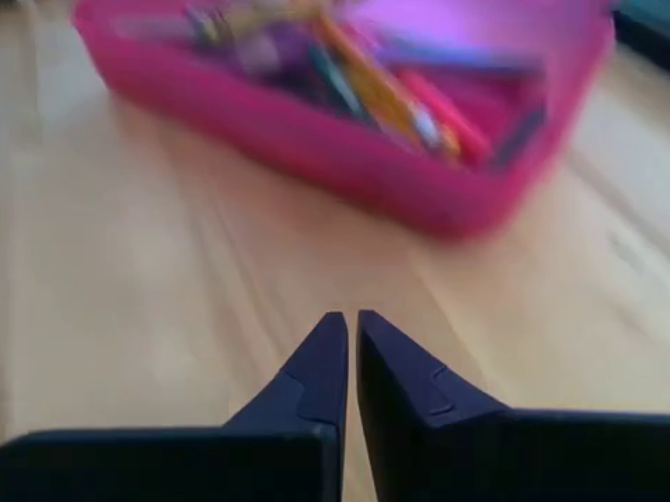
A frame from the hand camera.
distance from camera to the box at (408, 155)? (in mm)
149 mm.
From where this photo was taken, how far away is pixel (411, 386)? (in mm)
68 mm.
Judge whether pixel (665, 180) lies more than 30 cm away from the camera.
No.
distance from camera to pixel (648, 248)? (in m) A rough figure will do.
0.18 m.
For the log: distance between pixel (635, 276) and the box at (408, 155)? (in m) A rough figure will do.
0.10 m.
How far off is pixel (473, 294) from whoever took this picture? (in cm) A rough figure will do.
16 cm.
